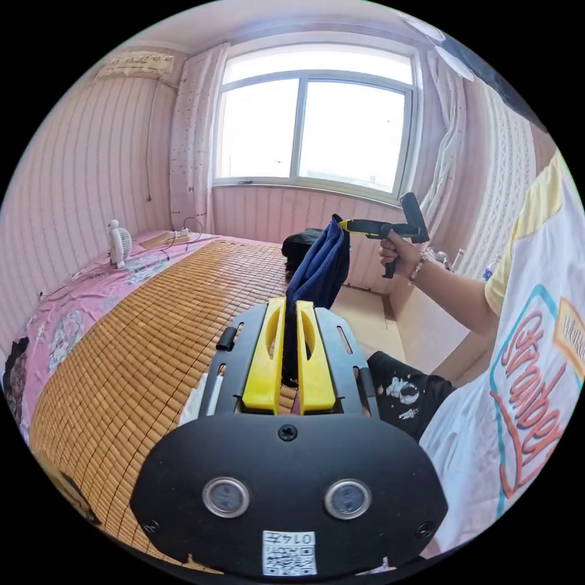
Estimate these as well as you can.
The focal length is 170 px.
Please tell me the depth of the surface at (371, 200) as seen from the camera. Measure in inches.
Depth: 52 in.
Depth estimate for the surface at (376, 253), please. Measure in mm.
The depth is 1586 mm.
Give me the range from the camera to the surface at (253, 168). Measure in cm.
Looks like 160 cm.
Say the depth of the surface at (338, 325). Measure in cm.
That's 10 cm.
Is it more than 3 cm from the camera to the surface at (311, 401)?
yes
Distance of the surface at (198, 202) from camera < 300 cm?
yes
